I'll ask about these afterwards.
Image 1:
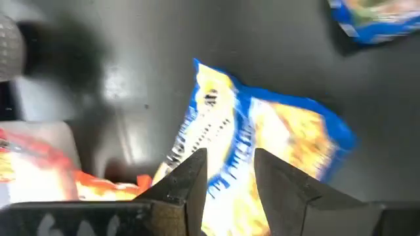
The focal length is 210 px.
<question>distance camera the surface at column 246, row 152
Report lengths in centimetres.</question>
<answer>about 15.0 centimetres</answer>
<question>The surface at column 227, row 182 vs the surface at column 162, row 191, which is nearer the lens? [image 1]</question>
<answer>the surface at column 162, row 191</answer>
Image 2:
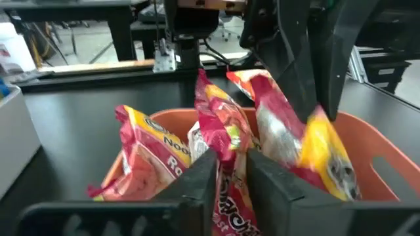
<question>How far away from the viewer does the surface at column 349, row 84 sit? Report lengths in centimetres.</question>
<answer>about 44.7 centimetres</answer>
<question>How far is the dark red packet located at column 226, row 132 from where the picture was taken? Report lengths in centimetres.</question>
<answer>about 10.9 centimetres</answer>
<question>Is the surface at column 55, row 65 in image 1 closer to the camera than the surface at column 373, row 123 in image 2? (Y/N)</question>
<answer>Y</answer>
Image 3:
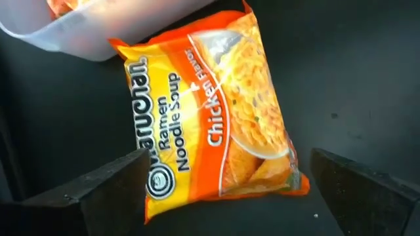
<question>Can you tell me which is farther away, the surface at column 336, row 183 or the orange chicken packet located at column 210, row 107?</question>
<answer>the orange chicken packet located at column 210, row 107</answer>
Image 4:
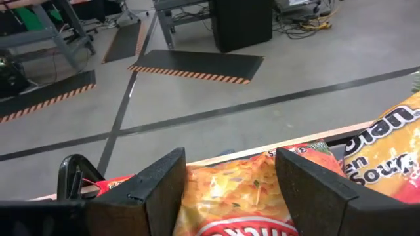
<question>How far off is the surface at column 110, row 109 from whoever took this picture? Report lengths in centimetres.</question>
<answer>about 182.3 centimetres</answer>
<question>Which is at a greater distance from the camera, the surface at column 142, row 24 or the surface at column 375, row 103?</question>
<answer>the surface at column 142, row 24</answer>
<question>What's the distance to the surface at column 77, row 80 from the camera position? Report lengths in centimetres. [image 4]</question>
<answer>about 234.5 centimetres</answer>
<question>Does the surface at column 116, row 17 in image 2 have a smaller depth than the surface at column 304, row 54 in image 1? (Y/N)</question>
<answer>N</answer>
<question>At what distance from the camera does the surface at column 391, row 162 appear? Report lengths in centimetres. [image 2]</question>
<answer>about 15.5 centimetres</answer>
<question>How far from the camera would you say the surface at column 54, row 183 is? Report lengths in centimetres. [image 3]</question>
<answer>about 18.3 centimetres</answer>
